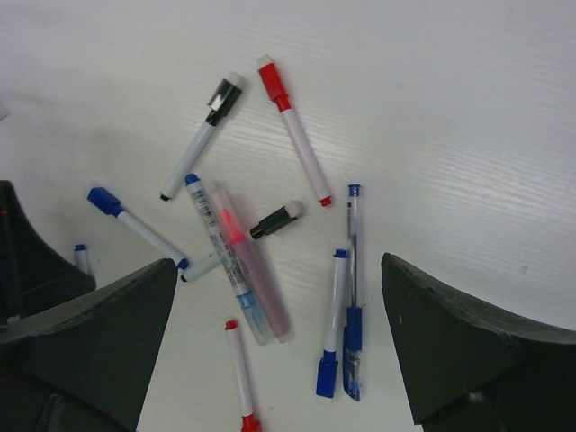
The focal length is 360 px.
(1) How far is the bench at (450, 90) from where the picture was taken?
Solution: About 22.0 centimetres
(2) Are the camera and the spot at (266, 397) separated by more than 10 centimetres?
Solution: Yep
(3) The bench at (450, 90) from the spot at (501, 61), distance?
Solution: About 3.2 centimetres
